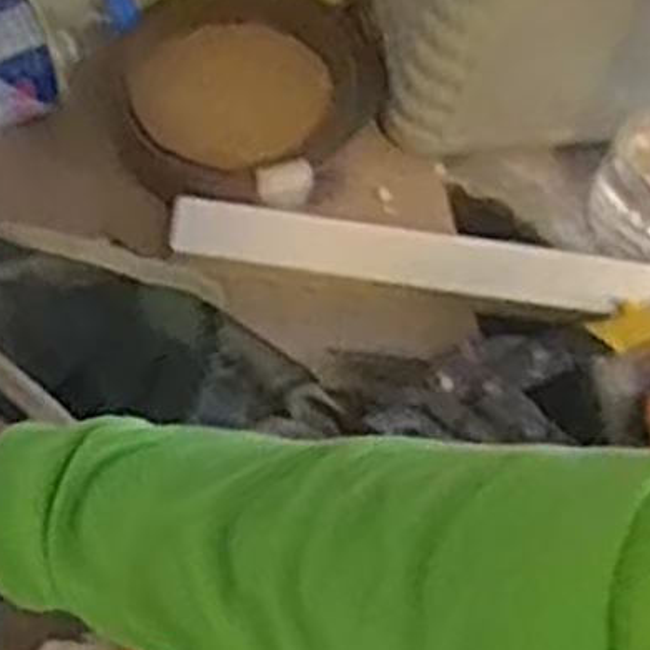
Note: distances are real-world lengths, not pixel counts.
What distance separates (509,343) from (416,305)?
0.205 ft

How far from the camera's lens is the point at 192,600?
37.6cm

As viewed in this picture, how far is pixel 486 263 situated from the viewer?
714 mm

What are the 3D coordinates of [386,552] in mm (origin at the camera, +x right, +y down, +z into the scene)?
(17, 62, 350)

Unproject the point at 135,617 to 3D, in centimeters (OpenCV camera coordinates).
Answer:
(-5.8, 9.0, 38.3)

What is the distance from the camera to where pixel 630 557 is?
322 mm

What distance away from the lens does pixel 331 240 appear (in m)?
0.71

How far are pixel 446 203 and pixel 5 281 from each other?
276 millimetres

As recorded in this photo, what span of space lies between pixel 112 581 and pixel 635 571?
154 mm

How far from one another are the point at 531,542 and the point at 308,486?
0.07 metres

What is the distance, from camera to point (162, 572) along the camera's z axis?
1.239 feet

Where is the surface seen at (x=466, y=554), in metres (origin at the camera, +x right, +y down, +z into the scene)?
(0.037, 0.061, 0.340)

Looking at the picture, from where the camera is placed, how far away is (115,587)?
1.255 feet

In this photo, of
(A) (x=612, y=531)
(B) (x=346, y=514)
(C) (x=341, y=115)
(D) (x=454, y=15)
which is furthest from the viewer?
(C) (x=341, y=115)

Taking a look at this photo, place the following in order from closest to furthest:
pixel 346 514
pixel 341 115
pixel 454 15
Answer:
pixel 346 514, pixel 454 15, pixel 341 115

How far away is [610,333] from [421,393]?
105 millimetres

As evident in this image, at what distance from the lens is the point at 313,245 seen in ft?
2.33

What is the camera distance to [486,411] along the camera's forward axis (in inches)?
26.97

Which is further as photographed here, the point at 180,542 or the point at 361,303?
the point at 361,303

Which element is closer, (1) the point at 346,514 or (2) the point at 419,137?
(1) the point at 346,514

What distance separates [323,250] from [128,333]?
0.495 feet

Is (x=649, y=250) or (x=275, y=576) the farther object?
(x=649, y=250)

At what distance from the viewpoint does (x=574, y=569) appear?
1.068ft
